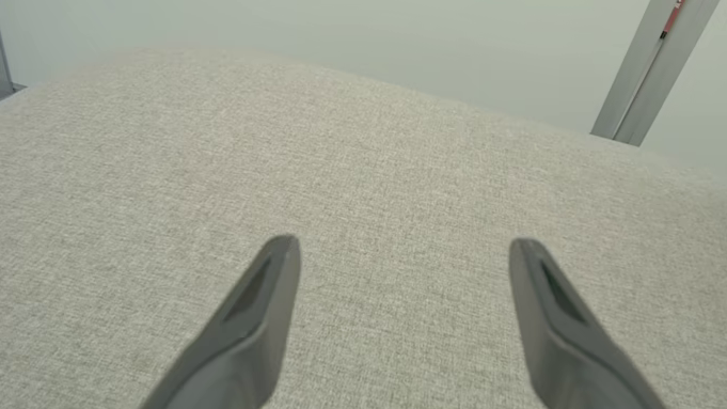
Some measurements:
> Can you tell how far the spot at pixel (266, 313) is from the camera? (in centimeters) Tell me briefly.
Roughly 8.4 cm from the viewpoint.
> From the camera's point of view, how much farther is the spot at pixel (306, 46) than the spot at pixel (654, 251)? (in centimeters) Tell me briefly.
Roughly 47.8 cm.
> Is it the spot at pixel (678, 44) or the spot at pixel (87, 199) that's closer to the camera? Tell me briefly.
The nearer one is the spot at pixel (87, 199).
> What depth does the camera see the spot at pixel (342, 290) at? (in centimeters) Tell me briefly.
23.6 cm or so.
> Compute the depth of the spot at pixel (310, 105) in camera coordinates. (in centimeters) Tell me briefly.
The spot at pixel (310, 105) sits about 38.7 cm away.
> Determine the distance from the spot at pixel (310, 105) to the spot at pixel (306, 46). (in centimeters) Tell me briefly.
roughly 41.8 cm
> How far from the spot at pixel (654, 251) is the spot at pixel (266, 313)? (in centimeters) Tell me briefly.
Around 28.1 cm, point to point.
